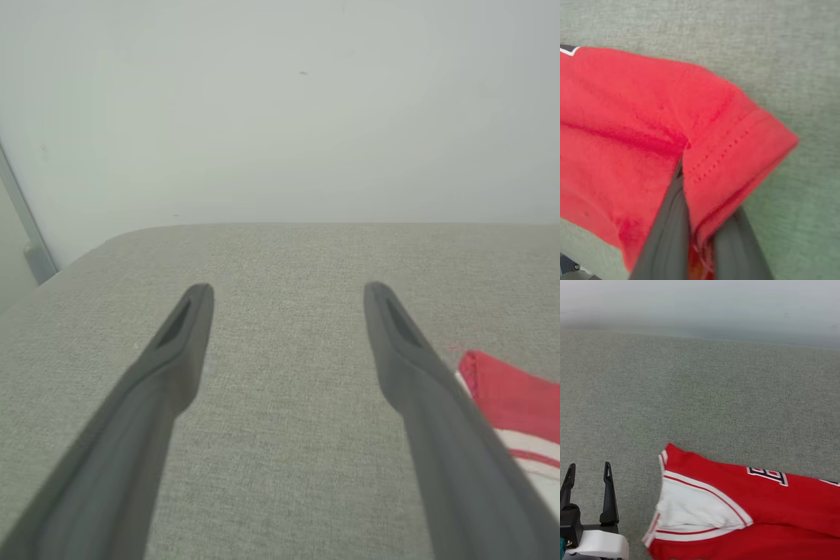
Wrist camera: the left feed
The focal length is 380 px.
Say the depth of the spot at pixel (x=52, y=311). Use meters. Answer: 0.389
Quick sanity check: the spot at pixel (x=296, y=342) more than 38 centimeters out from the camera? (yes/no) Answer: no
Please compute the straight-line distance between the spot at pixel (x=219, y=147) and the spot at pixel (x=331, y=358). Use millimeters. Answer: 508
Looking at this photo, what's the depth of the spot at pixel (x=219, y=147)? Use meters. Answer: 0.662
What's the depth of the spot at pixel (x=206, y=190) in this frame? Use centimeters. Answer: 71.5
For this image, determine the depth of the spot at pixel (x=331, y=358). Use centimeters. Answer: 26.9
